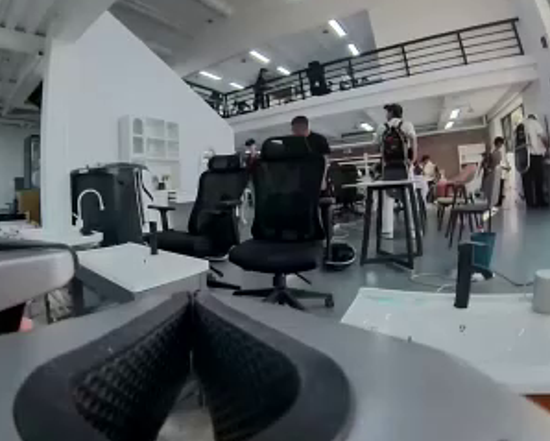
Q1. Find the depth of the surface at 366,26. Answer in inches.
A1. 269.4

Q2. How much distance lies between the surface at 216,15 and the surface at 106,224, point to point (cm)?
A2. 755.4

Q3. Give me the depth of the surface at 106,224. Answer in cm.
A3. 214.7

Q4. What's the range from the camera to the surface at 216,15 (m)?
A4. 6.635

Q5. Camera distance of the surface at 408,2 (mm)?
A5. 5248

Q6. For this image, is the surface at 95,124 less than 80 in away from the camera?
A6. No

